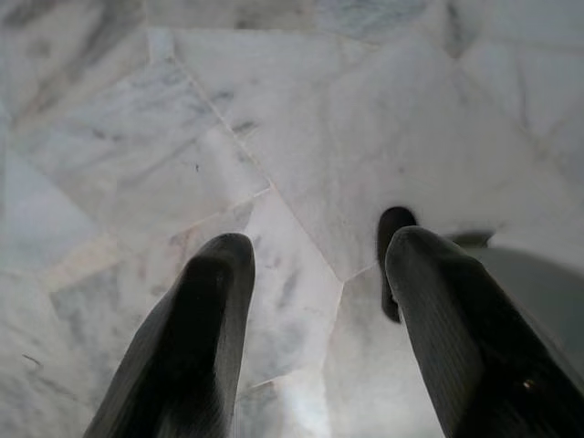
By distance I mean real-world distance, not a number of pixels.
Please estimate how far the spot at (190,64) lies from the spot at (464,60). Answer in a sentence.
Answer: The spot at (190,64) and the spot at (464,60) sit about 48.7 centimetres from each other.
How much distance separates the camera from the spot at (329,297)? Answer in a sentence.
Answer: The camera is separated from the spot at (329,297) by 66.3 centimetres.
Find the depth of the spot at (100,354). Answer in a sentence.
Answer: The estimated depth of the spot at (100,354) from the camera is 72.4 centimetres.
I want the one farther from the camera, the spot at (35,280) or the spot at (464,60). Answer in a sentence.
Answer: Measured from the camera, the farther of the spot at (35,280) and the spot at (464,60) is the spot at (35,280).
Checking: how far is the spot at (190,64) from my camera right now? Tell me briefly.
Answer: The scene depth at the spot at (190,64) is 68.7 centimetres.
